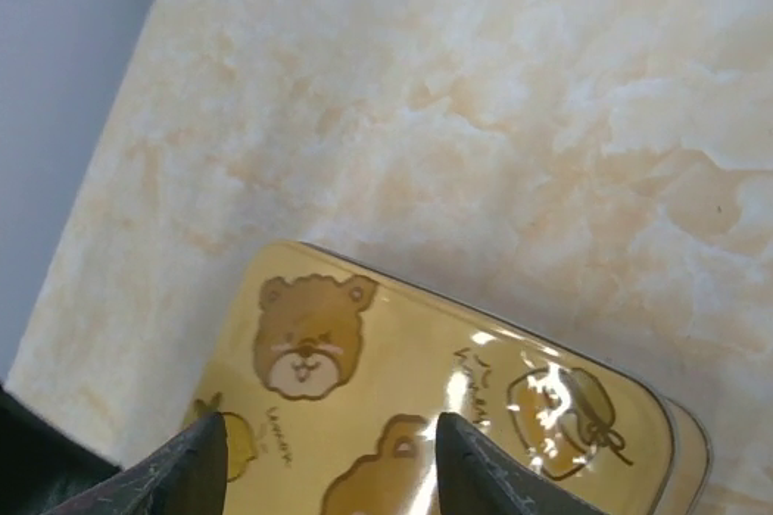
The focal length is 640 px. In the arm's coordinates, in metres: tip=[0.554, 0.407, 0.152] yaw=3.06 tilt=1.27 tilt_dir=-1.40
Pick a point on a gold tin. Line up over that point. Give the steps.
Gold tin: at (351, 353)
Where the gripper would land: (541, 472)
Offset right in the picture ≈ -0.042 m
Offset up in the picture ≈ 0.040 m
Picture right, in the arm's axes = (cos(yaw), sin(yaw)) = (cos(3.06), sin(3.06)) = (-0.997, 0.082)
Picture up, in the arm's axes = (-sin(yaw), cos(yaw)) = (-0.082, -0.997)
Move = offset right × picture right + offset up × picture up = -0.042 × (-0.997, 0.082) + 0.040 × (-0.082, -0.997) = (0.039, -0.043) m
Goal = tip + move = (0.554, 0.407) + (0.039, -0.043) = (0.593, 0.364) m
Distance to move = √(0.039² + (-0.043)²) = 0.058 m
Lined up already (within 0.02 m)? 0.058 ≥ 0.02, so no
